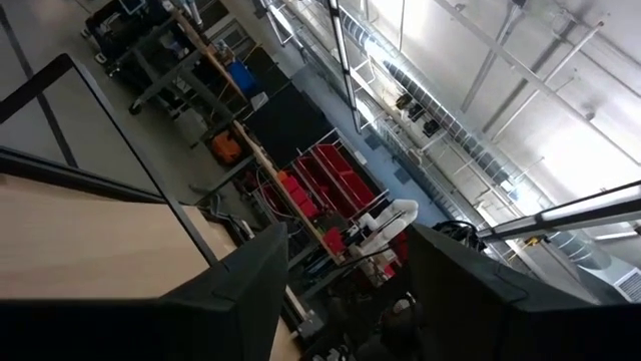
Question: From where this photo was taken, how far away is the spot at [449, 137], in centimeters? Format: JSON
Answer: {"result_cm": 413}

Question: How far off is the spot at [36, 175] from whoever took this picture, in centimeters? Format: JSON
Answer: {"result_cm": 36}

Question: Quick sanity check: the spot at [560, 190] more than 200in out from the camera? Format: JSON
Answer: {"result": false}

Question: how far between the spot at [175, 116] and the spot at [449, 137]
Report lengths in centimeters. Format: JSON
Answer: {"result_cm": 363}

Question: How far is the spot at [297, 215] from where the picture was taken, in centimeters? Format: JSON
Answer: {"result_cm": 349}

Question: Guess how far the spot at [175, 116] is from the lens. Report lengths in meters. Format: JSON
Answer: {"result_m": 4.38}

